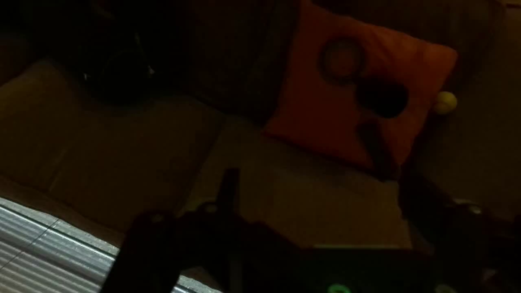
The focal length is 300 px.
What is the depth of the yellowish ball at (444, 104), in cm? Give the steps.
Physical size: about 6.0 cm
Opposite edges: (441, 114), (450, 92)
Apparent size = sqrt((450 - 441)^2 + (114 - 92)^2) = 24 px
Depth = focal length * physical size / apparent size = 300 * 6.0 / 24 = 75.0 cm
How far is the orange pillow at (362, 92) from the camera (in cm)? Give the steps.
Physical size: about 38.4 cm
Opposite edges: (286, 67), (427, 115)
Apparent size = sqrt((427 - 286)^2 + (115 - 67)^2) = 149 px
Depth = focal length * physical size / apparent size = 300 * 38.4 / 149 = 77.3 cm
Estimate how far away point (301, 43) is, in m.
0.791
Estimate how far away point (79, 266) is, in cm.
104.8
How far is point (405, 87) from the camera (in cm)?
70.4
